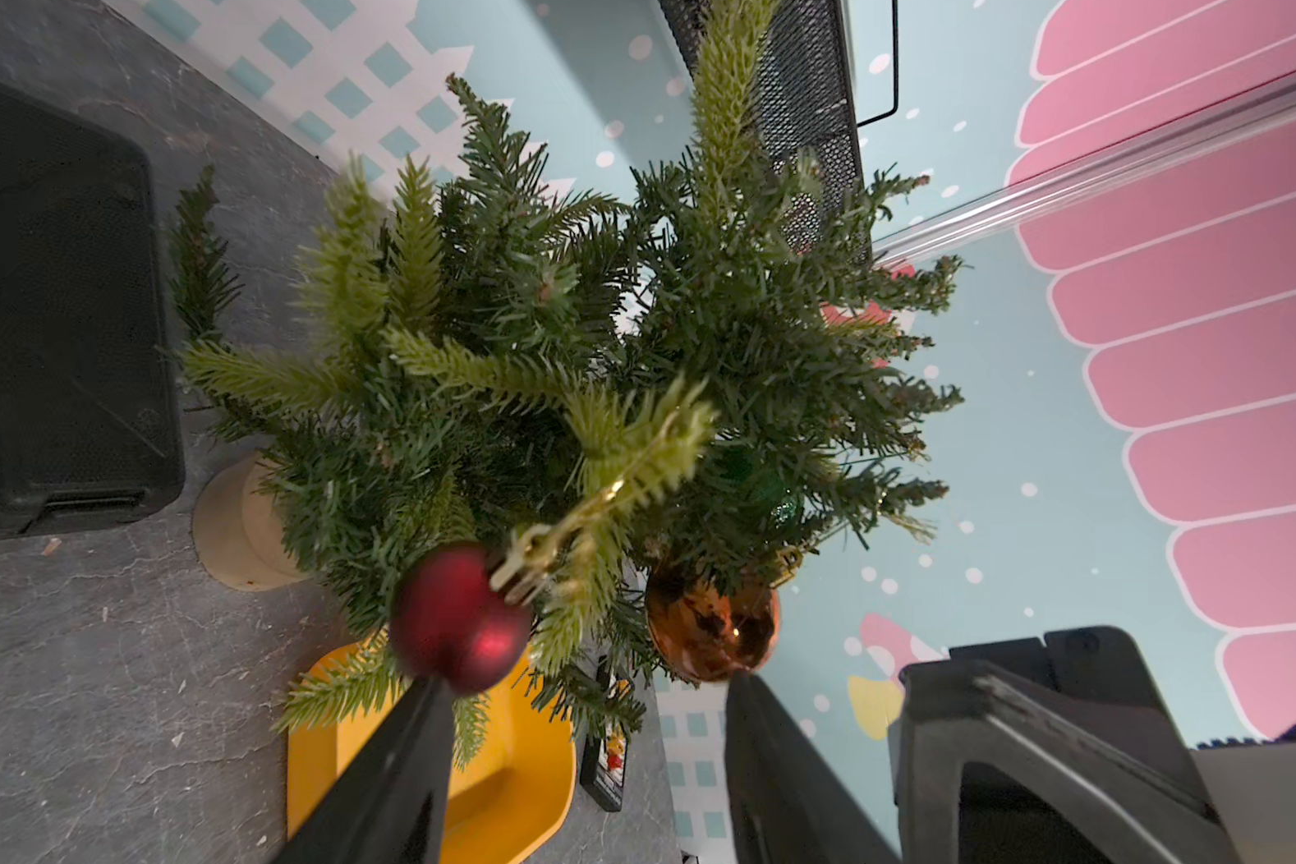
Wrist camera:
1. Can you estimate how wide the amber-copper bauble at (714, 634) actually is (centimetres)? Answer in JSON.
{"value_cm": 4.3}
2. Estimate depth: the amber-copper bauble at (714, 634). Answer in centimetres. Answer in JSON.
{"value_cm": 18.1}
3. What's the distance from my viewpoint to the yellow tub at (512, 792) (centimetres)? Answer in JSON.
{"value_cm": 47.2}
